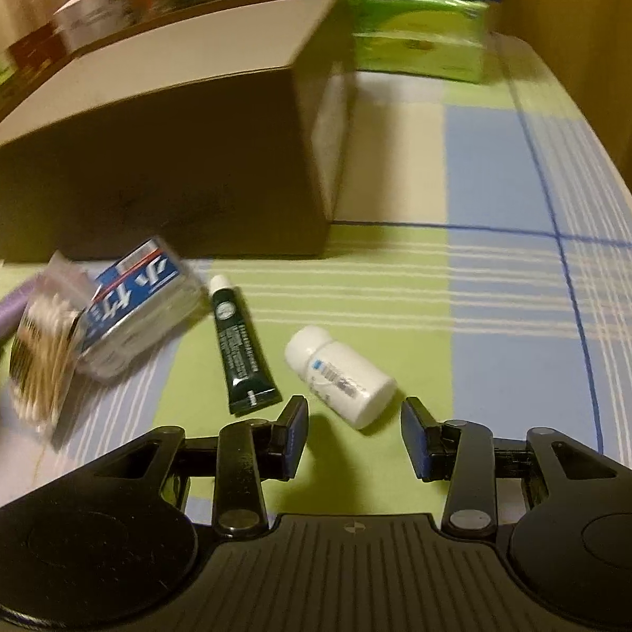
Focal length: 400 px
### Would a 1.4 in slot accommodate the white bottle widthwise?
yes

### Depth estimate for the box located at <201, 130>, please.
~6.3 in

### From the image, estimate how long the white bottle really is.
~2.0 in

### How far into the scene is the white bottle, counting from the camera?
~6.0 in

